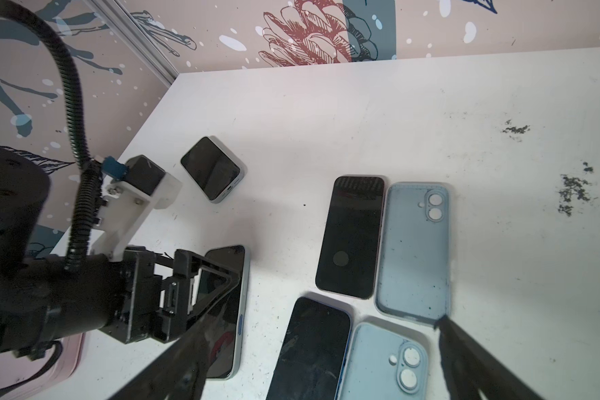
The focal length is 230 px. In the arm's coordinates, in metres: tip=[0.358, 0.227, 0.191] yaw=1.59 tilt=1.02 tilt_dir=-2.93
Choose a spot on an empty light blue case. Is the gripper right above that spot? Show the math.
Empty light blue case: at (385, 367)
Spot straight below the gripper: (376, 340)
Error right in the picture: about 0.007 m
Error up in the picture: about -0.022 m
Picture right, in the arm's axes = (cos(yaw), sin(yaw)) = (cos(1.59), sin(1.59)) = (-0.019, 1.000)
Picture up, in the arm's axes = (-sin(yaw), cos(yaw)) = (-1.000, -0.019)
Move = error right * picture right + error up * picture up = 0.007 * (-0.019, 1.000) + (-0.022) * (-1.000, -0.019) = (0.022, 0.007) m
Goal = tip + move = (0.358, 0.227) + (0.022, 0.007) = (0.380, 0.234) m
Distance to move = sqrt(0.022^2 + 0.007^2) = 0.023 m
Lined up (within 0.02 m)? 0.023 >= 0.02, so no
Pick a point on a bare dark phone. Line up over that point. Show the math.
Bare dark phone: at (311, 353)
Spot straight below the gripper: (376, 340)
Error right in the picture: about -0.069 m
Error up in the picture: about -0.012 m
Picture right, in the arm's axes = (cos(yaw), sin(yaw)) = (cos(1.59), sin(1.59)) = (-0.019, 1.000)
Picture up, in the arm's axes = (-sin(yaw), cos(yaw)) = (-1.000, -0.019)
Move = error right * picture right + error up * picture up = -0.069 * (-0.019, 1.000) + (-0.012) * (-1.000, -0.019) = (0.013, -0.069) m
Goal = tip + move = (0.358, 0.227) + (0.013, -0.069) = (0.371, 0.158) m
Distance to move = sqrt(0.013^2 + (-0.069)^2) = 0.070 m
Already lined up (within 0.02 m)? 0.070 >= 0.02, so no
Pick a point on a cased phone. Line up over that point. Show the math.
Cased phone: at (211, 169)
Spot straight below the gripper: (376, 340)
Error right in the picture: about -0.266 m
Error up in the picture: about 0.251 m
Picture right, in the arm's axes = (cos(yaw), sin(yaw)) = (cos(1.59), sin(1.59)) = (-0.019, 1.000)
Picture up, in the arm's axes = (-sin(yaw), cos(yaw)) = (-1.000, -0.019)
Move = error right * picture right + error up * picture up = -0.266 * (-0.019, 1.000) + 0.251 * (-1.000, -0.019) = (-0.246, -0.271) m
Goal = tip + move = (0.358, 0.227) + (-0.246, -0.271) = (0.112, -0.044) m
Distance to move = sqrt((-0.246)^2 + (-0.271)^2) = 0.366 m
Already lined up (within 0.02 m)? 0.366 >= 0.02, so no
